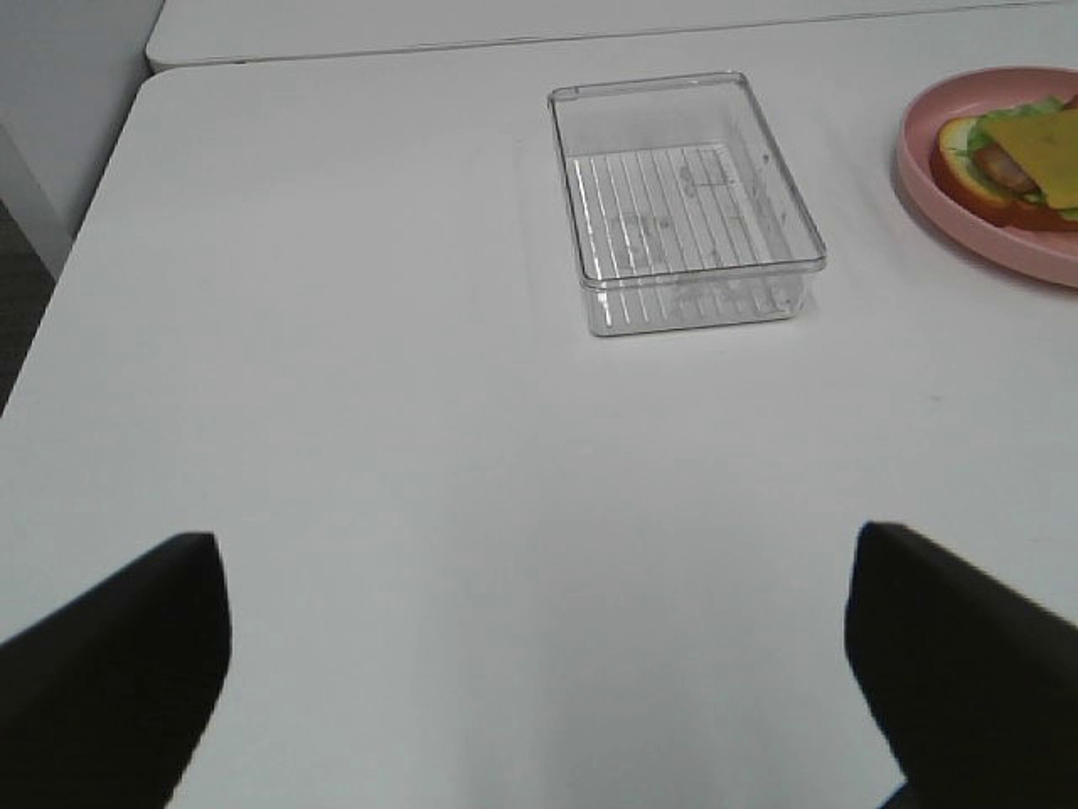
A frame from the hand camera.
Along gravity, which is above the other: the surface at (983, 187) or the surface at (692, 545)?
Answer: the surface at (983, 187)
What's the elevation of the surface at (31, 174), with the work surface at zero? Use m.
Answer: 0.043 m
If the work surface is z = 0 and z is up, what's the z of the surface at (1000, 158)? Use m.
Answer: 0.036 m
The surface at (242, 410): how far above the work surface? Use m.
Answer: 0.000 m
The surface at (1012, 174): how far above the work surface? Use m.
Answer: 0.034 m
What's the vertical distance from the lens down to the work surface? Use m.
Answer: 0.357 m
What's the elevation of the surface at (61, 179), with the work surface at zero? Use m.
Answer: 0.020 m
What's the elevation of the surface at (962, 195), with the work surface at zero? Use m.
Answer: 0.018 m
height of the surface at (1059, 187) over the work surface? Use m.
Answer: 0.034 m
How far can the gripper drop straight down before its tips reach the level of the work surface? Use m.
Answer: 0.244 m
